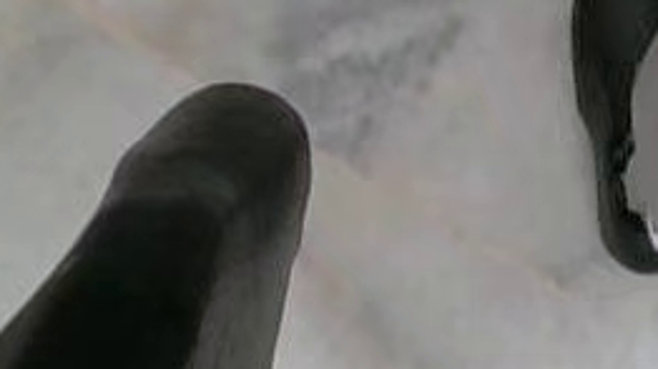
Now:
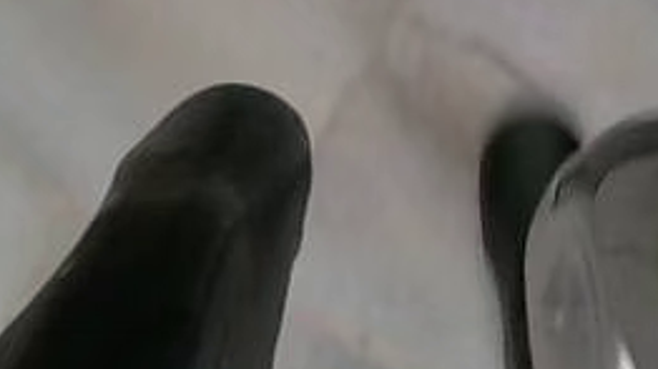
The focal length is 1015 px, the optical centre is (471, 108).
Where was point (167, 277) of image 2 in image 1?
on the gripper
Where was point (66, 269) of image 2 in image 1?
on the gripper
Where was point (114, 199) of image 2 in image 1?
on the gripper
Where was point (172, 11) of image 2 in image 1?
out of view
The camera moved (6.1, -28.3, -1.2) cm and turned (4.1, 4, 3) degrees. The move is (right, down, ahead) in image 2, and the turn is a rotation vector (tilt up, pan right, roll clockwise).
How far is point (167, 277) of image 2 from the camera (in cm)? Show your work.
Same point in image 1: it moves with the camera, so can't triangulate
Depth by eye ≈ 6.7 cm
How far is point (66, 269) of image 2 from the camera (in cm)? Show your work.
Same point in image 1: it moves with the camera, so can't triangulate
Depth by eye ≈ 6.9 cm
